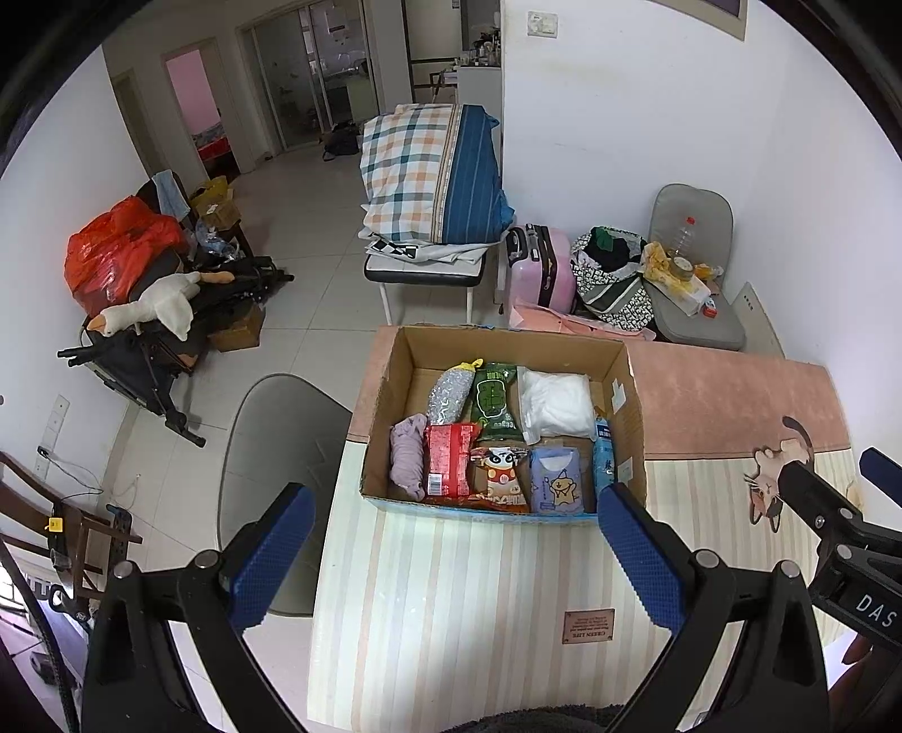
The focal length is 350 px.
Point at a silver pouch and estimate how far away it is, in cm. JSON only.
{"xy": [449, 394], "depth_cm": 49.0}
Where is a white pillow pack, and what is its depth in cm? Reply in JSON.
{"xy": [555, 405], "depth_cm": 46.5}
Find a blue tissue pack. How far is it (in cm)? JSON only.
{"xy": [558, 479], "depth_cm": 43.5}
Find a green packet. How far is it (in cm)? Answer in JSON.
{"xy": [494, 397], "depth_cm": 49.4}
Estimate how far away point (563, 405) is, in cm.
46.3
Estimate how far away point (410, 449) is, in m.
0.451
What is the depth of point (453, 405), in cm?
48.8
